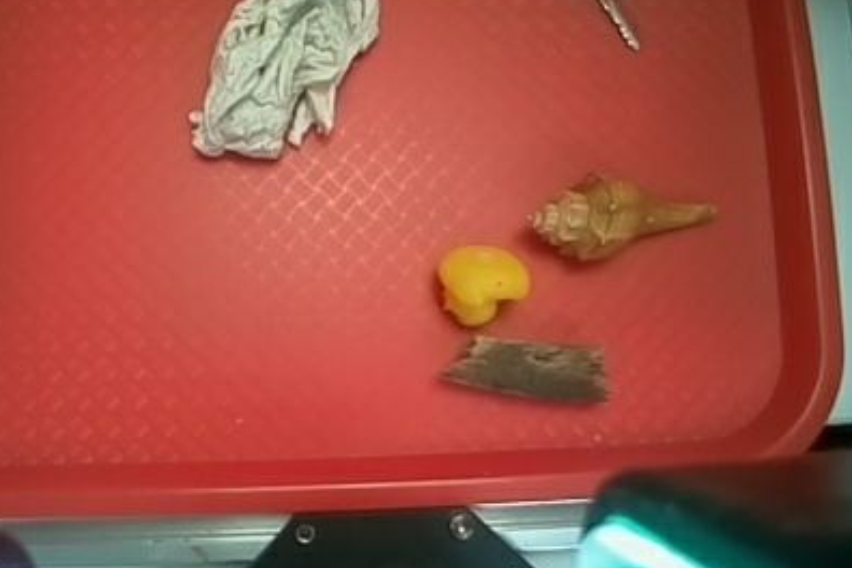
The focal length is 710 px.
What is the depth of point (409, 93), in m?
0.29
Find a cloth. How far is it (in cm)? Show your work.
Position in the image: (289, 48)
Edge pixels: (225, 22), (341, 80)
Apparent size = √((341 - 225)² + (80 - 22)²) = 130 px
Real size ≈ 4.8 cm
Depth = focal length × real size / apparent size = 710 × 4.8 / 130 = 26.2 cm
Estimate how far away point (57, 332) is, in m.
0.28
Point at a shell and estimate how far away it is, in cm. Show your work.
Position in the image: (616, 218)
Edge pixels: (608, 177), (631, 242)
Apparent size = √((631 - 608)² + (242 - 177)²) = 69 px
Real size ≈ 2.6 cm
Depth = focal length × real size / apparent size = 710 × 2.6 / 69 = 26.8 cm
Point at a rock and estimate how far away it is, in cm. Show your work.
Position in the image: (530, 368)
Edge pixels: (452, 362), (608, 378)
Apparent size = √((608 - 452)² + (378 - 362)²) = 157 px
Real size ≈ 6.2 cm
Depth = focal length × real size / apparent size = 710 × 6.2 / 157 = 28.0 cm
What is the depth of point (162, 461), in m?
0.28
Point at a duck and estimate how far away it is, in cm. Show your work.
Position in the image: (483, 285)
Edge pixels: (441, 306), (516, 256)
Apparent size = √((516 - 441)² + (306 - 256)²) = 90 px
Real size ≈ 3.4 cm
Depth = focal length × real size / apparent size = 710 × 3.4 / 90 = 26.8 cm
